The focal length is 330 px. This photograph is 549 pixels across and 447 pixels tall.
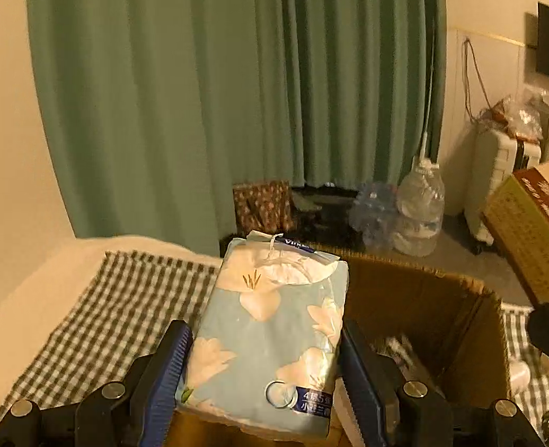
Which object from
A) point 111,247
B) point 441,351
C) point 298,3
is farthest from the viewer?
point 298,3

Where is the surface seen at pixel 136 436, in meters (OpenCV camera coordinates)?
(-0.032, 0.049, 0.059)

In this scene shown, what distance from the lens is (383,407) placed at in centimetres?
6.9

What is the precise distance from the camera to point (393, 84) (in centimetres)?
167.7

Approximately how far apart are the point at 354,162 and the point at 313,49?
74.7 centimetres

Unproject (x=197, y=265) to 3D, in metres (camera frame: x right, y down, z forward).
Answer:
(-0.120, 0.065, 0.501)

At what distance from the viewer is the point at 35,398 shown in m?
0.291

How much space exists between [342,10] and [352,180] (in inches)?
42.71

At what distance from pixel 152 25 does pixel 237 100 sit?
2.262ft

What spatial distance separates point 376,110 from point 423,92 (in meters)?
0.317

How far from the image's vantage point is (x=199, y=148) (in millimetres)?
1083

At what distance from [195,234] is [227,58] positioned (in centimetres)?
74.2

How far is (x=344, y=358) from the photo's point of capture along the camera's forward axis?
0.334 feet

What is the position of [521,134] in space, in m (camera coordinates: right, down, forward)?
(1.185, -0.449, 1.196)

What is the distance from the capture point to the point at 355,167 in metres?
2.029

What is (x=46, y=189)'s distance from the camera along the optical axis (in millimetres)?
496

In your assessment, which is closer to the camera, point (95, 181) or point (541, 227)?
point (541, 227)

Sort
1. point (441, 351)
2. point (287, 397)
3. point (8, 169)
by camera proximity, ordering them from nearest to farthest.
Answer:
point (287, 397), point (441, 351), point (8, 169)

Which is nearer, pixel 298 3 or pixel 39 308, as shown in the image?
pixel 39 308

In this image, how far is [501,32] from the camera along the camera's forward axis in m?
1.259

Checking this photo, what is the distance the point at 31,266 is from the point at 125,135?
1.383 ft

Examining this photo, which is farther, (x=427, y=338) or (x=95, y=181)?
(x=95, y=181)

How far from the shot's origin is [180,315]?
0.428 meters
